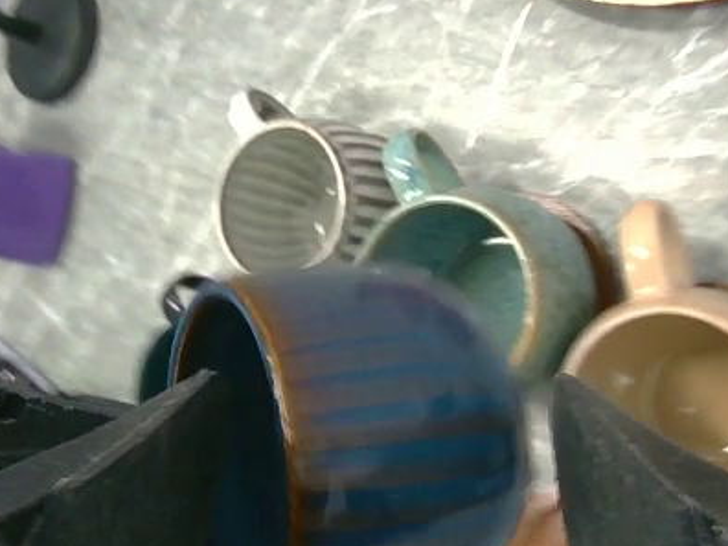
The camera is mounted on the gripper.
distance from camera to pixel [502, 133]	40.4 cm
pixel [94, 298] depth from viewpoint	59.3 cm
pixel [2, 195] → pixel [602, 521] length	56.4 cm
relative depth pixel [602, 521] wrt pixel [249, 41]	-40.7 cm
